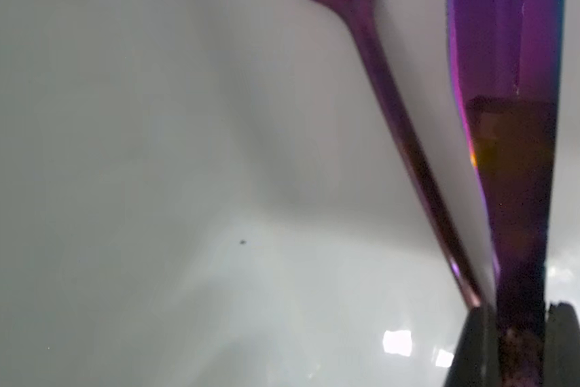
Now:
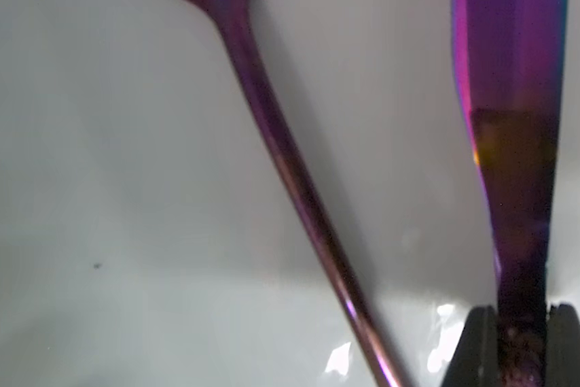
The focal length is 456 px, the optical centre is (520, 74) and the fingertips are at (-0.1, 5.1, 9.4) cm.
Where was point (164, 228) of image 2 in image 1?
[298, 201]
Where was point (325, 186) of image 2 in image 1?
[439, 165]
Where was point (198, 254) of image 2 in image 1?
[327, 223]
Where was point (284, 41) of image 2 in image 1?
[404, 36]
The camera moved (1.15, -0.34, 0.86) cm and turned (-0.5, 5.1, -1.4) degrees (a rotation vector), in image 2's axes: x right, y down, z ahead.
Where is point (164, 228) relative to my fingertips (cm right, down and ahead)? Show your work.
Same point in image 1: (298, 201)
Lens distortion: small
With the camera's turn undone = (298, 201) rotated by (0.5, -5.1, 1.4) degrees = (243, 197)
Shift in x = 243 − 164 = 79 px
Pixels from centre = 243 − 520 = -277 px
Depth = (focal length × move right − pixels from centre × move ahead) / shift = (456 × 1.15 − (-277) × 0.86) / 79 = (524.4 − (-238.22)) / 79 = 762.62 / 79 = 9.7 cm
Right of the camera ≈ -7.6 cm
Down from the camera ≈ 3.1 cm
From the fingertips = (right, down, depth) − fingertips = (-7.6, 3.1, 9.7) − (-0.1, 5.1, 9.4) = (-7.5, -2.0, 0.3) cm
Between the fingers? no
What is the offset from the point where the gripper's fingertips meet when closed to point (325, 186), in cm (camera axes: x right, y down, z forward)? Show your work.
Same point in image 1: (439, 165)
Lens distortion: small
With the camera's turn undone = (439, 165) rotated by (0.5, -5.1, 1.4) degrees = (394, 160)
Shift in x = 394 − 325 = 69 px
Pixels from centre = 394 − 520 = -126 px
Depth = (focal length × move right − pixels from centre × move ahead) / shift = (456 × 1.15 − (-126) × 0.86) / 69 = (524.4 − (-108.36)) / 69 = 632.76 / 69 = 9.2 cm
Right of the camera ≈ -3.9 cm
Down from the camera ≈ 2.1 cm
From the fingertips = (right, down, depth) − fingertips = (-3.9, 2.1, 9.2) − (-0.1, 5.1, 9.4) = (-3.8, -3.0, -0.2) cm
Between the fingers? no
